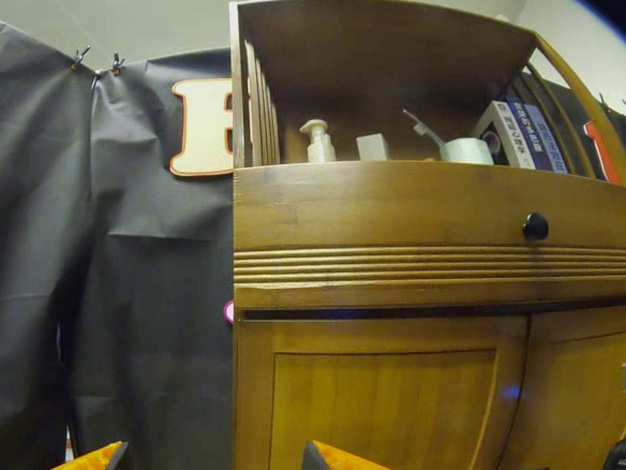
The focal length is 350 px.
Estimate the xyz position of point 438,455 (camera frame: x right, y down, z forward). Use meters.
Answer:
(0.137, 0.217, 0.245)

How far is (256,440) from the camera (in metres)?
0.25

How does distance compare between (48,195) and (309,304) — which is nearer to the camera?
(309,304)

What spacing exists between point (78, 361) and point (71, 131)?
56.0 centimetres

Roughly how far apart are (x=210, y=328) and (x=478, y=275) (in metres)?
0.52

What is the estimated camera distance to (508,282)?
0.27 metres

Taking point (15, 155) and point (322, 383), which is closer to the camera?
point (322, 383)

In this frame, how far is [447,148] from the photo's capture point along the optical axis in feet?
1.63

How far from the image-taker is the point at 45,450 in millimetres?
355

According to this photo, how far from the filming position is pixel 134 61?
81.8 centimetres

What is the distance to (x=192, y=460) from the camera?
0.55 metres

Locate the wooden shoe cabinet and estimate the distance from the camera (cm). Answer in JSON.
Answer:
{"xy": [443, 223], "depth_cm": 28.1}

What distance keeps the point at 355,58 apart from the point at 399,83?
0.411 feet

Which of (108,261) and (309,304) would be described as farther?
(108,261)

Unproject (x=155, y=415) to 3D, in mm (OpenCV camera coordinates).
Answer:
(-305, 417, 551)

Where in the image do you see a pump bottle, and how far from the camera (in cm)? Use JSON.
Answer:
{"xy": [317, 140], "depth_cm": 58.2}

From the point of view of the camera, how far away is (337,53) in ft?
1.99

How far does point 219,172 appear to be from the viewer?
0.73 m

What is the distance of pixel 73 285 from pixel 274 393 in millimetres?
470

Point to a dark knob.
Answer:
(534,225)
